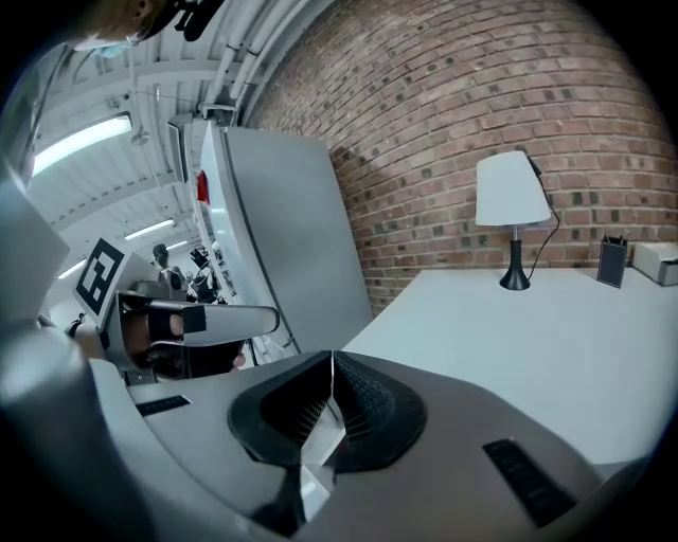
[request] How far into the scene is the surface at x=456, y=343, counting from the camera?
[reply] approximately 0.265 meters
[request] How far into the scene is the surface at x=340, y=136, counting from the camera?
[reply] approximately 0.673 meters
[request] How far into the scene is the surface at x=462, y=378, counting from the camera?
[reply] approximately 0.194 meters
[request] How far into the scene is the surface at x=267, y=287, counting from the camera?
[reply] approximately 0.494 meters
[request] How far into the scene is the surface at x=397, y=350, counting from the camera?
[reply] approximately 0.308 meters
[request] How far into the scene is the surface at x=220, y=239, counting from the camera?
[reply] approximately 0.596 meters
